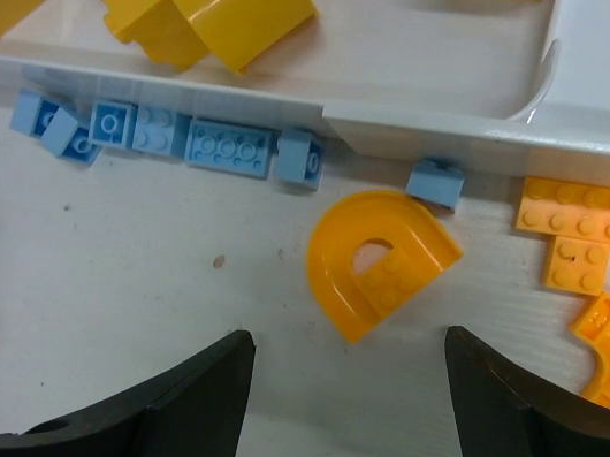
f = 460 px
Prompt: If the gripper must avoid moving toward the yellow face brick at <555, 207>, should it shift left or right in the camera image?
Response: left

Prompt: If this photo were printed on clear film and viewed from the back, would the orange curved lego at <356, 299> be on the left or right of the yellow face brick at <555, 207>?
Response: right

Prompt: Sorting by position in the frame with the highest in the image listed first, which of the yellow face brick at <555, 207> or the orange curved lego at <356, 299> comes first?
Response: the yellow face brick

